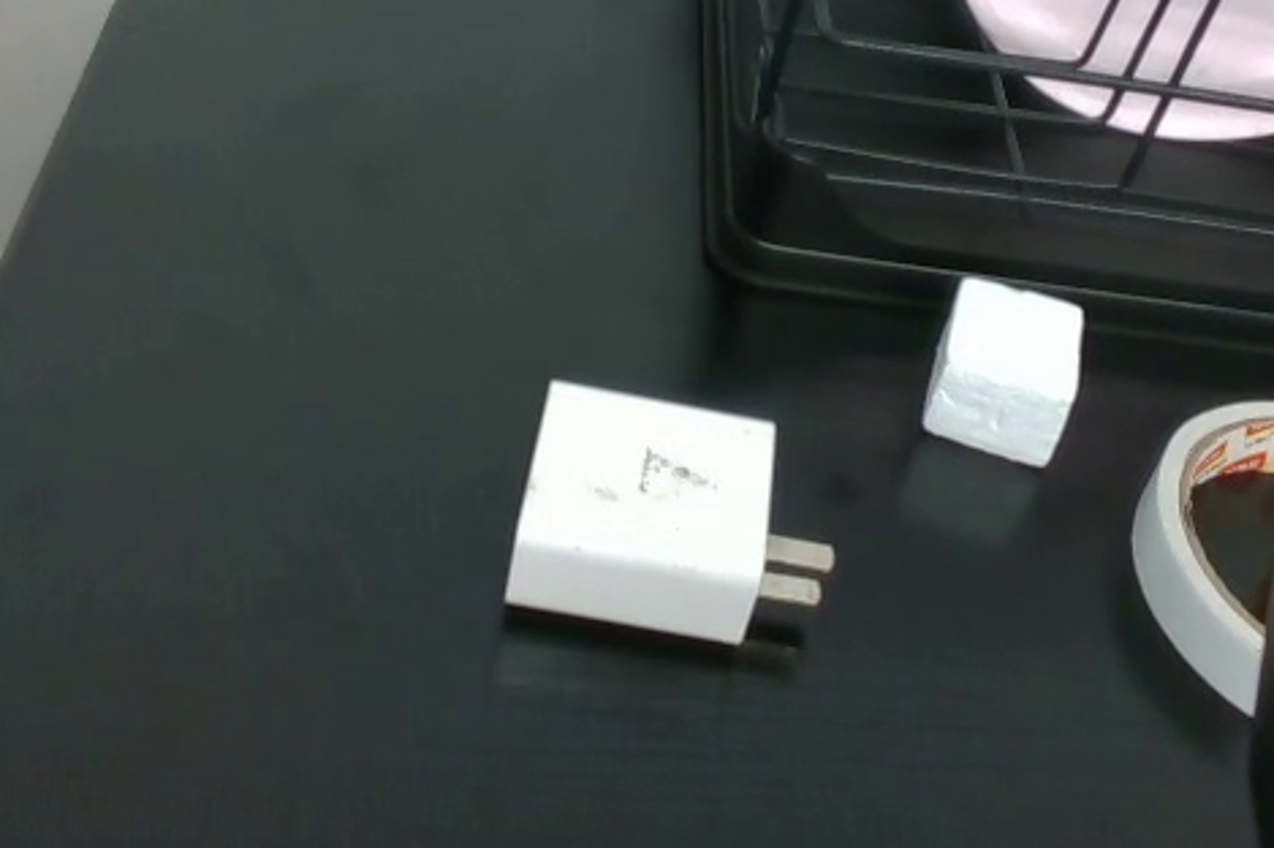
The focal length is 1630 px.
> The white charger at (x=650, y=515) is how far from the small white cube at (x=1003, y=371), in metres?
0.106
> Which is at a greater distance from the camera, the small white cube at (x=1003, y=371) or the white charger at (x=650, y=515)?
small white cube
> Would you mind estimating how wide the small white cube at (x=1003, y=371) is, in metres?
0.036
